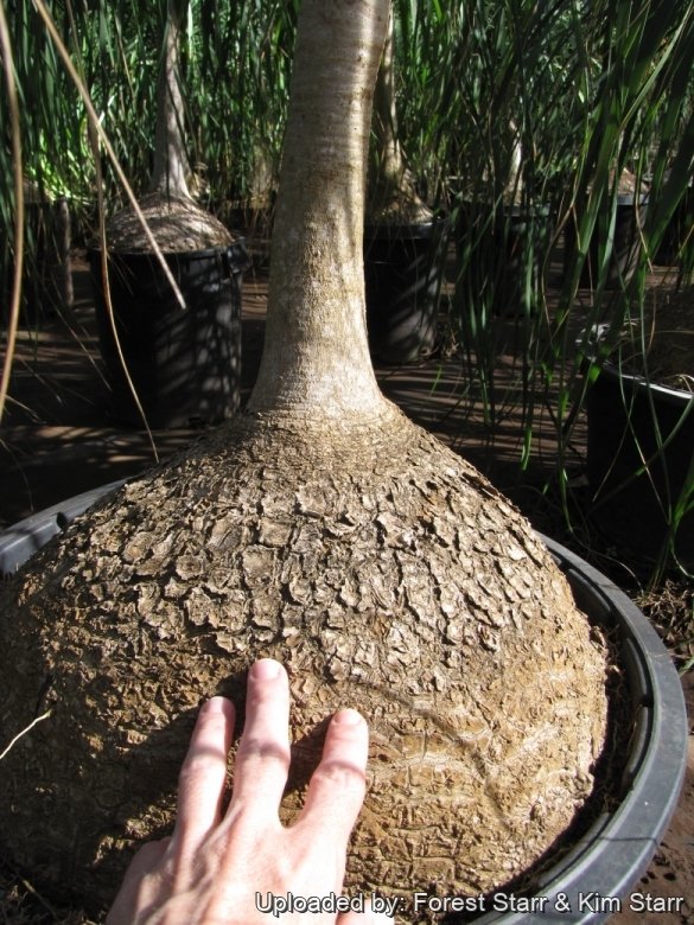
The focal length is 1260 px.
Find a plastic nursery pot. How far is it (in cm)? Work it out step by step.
Location: (624, 453)
Opposite edges: (626, 372), (653, 560)
Size in pixels = √((653 - 626)² + (560 - 372)²) = 190 px
Actual size ≈ 36.0 cm
Distance from the camera = focal length × actual size / size in pixels = 1260 × 36.0 / 190 = 238.7 cm
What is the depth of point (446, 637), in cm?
140.3
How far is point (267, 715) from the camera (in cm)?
131.0
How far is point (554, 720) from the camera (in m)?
1.446
